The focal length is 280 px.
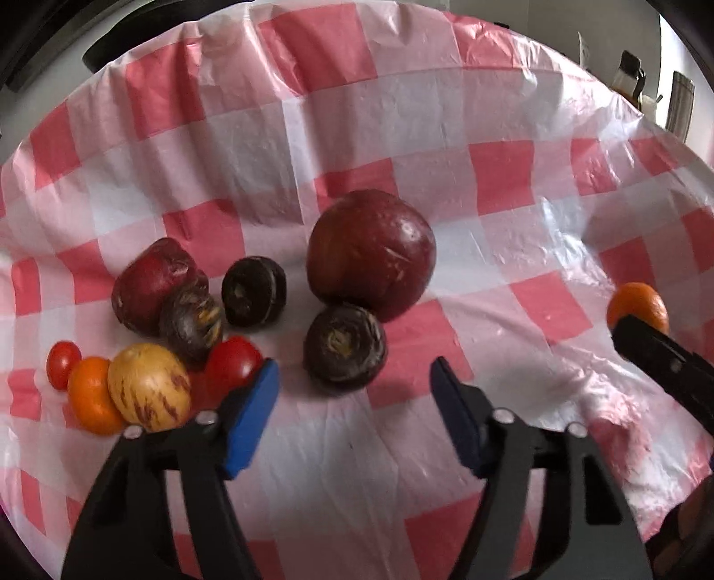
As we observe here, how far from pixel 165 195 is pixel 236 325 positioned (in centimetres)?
10.0

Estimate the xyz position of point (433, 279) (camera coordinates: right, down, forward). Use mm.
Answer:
(49, -10, 170)

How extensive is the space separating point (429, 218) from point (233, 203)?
13.3cm

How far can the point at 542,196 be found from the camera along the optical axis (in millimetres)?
174

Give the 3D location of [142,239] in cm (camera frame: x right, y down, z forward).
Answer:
(-15.0, -3.8, 14.7)

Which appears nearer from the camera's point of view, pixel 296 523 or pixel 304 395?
pixel 296 523

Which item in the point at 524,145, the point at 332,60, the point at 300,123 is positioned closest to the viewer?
the point at 332,60

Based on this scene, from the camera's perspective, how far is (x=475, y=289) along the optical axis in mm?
165

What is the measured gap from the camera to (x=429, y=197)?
0.176 metres

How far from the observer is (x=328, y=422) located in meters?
0.117

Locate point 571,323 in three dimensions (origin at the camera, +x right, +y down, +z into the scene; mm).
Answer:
(147, 20, 144)

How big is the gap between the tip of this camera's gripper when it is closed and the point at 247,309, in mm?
63

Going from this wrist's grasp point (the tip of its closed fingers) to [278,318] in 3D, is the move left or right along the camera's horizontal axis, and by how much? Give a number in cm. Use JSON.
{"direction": "left", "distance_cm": 4.5}

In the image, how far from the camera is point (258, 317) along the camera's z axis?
5.38 inches

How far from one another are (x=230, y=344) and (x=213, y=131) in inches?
4.52

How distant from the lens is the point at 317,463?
0.104m

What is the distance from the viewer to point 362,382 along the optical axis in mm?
116

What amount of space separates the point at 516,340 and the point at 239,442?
14.8 centimetres

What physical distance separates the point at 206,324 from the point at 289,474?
0.080 meters

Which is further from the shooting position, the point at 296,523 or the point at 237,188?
the point at 237,188

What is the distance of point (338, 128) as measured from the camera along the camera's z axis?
5.54 inches

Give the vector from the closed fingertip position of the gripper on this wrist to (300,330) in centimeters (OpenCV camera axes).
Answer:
(-3.1, -1.5, 1.9)

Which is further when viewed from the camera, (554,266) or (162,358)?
(554,266)

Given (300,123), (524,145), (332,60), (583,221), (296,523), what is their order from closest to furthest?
(296,523), (332,60), (300,123), (524,145), (583,221)

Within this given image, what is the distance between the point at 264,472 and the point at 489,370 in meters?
0.122

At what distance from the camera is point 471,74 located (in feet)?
0.395

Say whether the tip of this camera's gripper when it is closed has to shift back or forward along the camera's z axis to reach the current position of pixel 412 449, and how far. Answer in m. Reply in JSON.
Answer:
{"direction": "back", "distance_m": 0.023}
